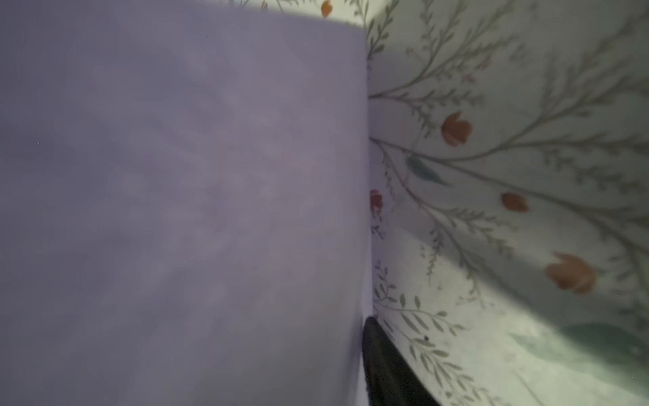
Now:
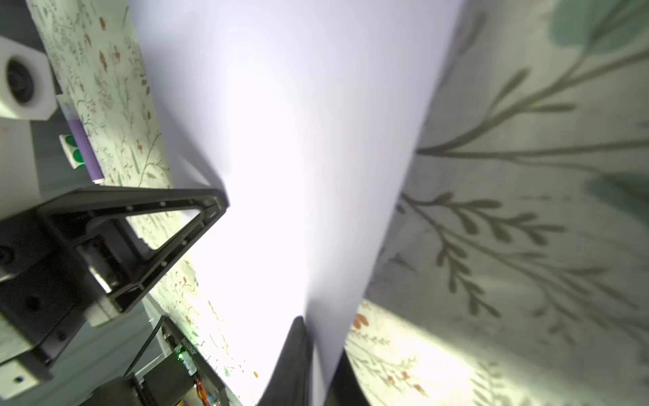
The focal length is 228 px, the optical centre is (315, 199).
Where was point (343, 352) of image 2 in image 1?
moved
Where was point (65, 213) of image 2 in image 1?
moved
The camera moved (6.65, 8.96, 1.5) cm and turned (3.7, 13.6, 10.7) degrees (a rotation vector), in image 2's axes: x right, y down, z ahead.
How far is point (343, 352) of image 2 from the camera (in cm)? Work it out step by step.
In image 1: it moved, so can't triangulate
Depth by eye: about 7.3 cm
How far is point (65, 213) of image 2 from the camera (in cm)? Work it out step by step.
In image 1: it moved, so can't triangulate
Depth by eye: about 9.8 cm
